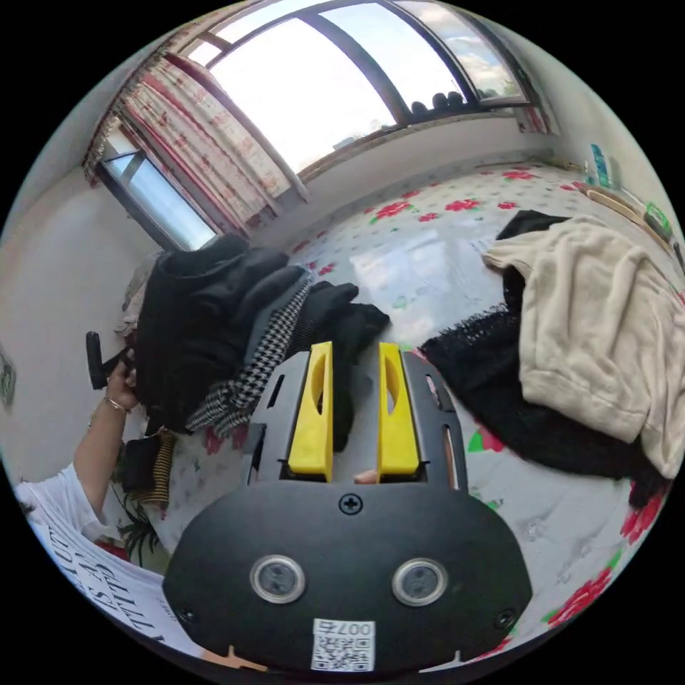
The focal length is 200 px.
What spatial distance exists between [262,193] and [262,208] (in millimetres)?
128

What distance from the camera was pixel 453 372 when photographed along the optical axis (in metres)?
0.293

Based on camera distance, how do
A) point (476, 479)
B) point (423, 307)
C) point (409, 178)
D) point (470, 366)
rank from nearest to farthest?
point (476, 479) < point (470, 366) < point (423, 307) < point (409, 178)

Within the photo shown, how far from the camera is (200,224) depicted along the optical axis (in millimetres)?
1433

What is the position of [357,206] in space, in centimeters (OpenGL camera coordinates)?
(12.5, 104.7, -126.6)

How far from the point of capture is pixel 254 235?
150.4 cm

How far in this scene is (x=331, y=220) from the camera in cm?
136.4

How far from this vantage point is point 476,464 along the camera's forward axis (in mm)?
205

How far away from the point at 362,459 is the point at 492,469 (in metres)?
0.201

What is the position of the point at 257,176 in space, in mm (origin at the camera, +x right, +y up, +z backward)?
(-647, 1328, -1130)

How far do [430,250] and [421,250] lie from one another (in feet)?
0.112

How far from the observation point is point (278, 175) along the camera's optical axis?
113.3cm

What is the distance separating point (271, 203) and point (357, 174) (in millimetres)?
706

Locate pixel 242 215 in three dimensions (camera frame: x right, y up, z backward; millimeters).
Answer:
(-836, 1136, -1371)

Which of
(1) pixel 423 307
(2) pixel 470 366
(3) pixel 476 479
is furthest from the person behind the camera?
(1) pixel 423 307

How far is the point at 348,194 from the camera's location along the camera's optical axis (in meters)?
1.229

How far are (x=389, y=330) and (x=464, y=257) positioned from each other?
315 mm

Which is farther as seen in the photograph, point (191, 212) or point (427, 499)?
point (191, 212)

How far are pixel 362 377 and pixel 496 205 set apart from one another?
879mm

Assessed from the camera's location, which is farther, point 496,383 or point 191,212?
point 191,212

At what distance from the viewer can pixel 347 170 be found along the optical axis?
1.093m

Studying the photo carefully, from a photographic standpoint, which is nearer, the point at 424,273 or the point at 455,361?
the point at 455,361

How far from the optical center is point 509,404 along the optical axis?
20.9 cm
